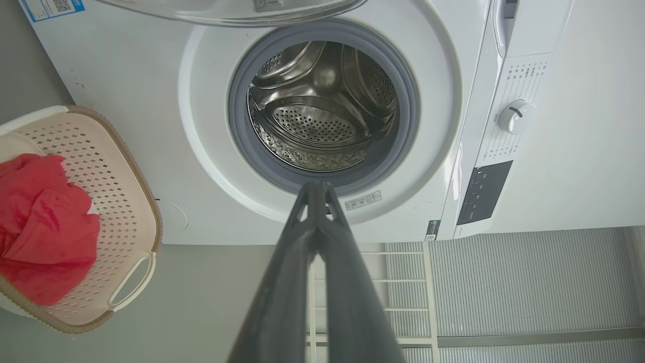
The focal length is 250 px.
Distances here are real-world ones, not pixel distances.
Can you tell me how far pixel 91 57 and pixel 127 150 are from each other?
166mm

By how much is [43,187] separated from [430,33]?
0.63m

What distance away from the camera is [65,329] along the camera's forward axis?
0.31 m

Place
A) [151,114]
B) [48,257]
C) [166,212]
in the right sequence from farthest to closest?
[166,212]
[151,114]
[48,257]

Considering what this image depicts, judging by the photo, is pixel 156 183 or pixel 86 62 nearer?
pixel 86 62

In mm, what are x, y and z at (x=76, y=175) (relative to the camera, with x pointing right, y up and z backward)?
(-454, -7, -444)

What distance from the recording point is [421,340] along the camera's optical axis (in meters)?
1.43

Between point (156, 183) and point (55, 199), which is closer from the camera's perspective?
point (55, 199)

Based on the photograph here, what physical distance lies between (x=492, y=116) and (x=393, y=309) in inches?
57.52

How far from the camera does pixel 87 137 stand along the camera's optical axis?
40.1cm

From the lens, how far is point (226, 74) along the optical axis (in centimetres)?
42.1

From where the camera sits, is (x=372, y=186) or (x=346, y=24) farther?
(x=372, y=186)

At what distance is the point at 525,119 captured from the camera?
406 millimetres

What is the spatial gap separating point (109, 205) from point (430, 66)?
64.3cm

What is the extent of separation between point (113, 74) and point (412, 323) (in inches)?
70.09

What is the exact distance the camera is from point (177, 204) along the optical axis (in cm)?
57.3

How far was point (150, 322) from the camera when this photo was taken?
25.08 inches

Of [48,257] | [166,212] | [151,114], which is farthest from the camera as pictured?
[166,212]

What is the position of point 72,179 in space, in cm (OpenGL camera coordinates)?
(-46.2, -1.4, -44.3)

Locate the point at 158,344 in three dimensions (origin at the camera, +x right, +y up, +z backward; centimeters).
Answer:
(-44.5, -47.3, -65.5)

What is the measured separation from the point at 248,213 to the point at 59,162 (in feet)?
1.15

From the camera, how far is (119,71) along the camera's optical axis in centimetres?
41.1

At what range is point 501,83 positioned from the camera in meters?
0.39
